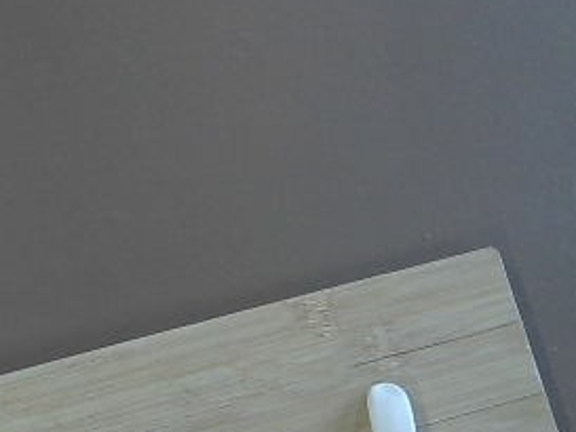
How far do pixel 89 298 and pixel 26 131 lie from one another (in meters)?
0.079

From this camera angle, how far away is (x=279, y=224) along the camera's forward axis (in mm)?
436

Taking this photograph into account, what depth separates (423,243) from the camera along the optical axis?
447 mm

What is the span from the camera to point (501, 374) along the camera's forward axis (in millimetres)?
427

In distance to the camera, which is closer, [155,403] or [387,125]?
[155,403]

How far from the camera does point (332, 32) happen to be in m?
0.459

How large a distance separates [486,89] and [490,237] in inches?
2.71

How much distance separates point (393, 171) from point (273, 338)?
0.097 m

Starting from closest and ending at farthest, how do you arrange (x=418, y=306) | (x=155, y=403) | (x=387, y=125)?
(x=155, y=403), (x=418, y=306), (x=387, y=125)

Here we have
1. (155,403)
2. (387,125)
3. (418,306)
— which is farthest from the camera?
(387,125)

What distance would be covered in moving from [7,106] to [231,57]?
10.4 centimetres

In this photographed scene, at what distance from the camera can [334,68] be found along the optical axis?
0.455 metres

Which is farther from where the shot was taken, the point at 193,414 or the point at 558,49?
the point at 558,49

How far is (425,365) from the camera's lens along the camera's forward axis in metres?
0.422

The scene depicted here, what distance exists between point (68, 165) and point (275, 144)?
93 millimetres

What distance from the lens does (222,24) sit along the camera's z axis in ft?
1.474

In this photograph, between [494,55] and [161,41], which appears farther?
[494,55]

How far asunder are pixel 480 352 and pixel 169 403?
13.2cm

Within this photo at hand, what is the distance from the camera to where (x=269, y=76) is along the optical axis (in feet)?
1.471

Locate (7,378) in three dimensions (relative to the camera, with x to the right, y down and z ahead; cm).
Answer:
(-11.3, 6.6, 38.8)

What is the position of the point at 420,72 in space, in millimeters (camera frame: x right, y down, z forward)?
(60, -66, 463)

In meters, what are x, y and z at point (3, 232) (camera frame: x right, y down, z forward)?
(-0.122, 0.007, 0.412)

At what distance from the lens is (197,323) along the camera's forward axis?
40.8cm
